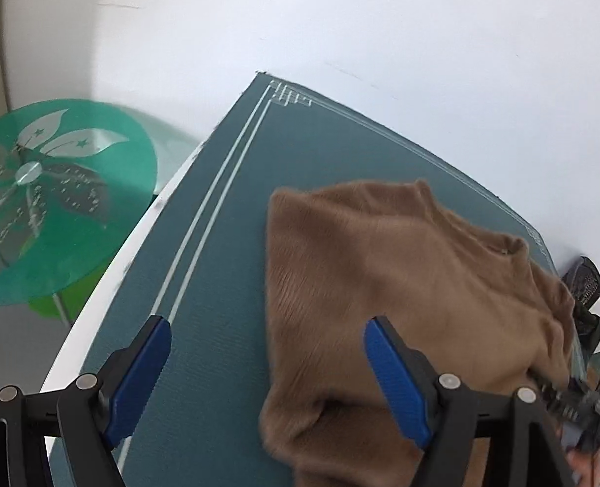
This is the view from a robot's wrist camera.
the surface at (347, 395) camera depth	0.158 m
estimated depth of the surface at (111, 72)	0.451 m
the surface at (341, 125) depth value	0.418 m
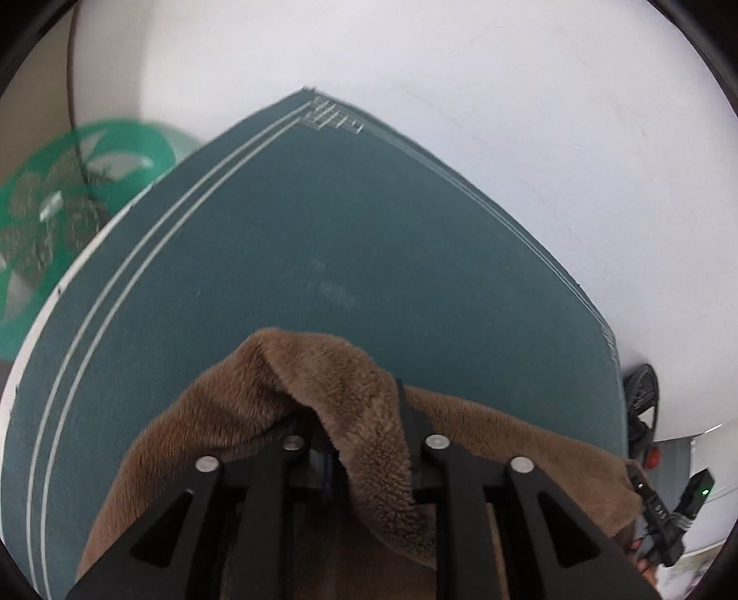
the surface at (440, 449) camera depth	0.075 m
estimated depth of the surface at (229, 426)	0.089 m
the surface at (526, 280) depth value	0.347 m
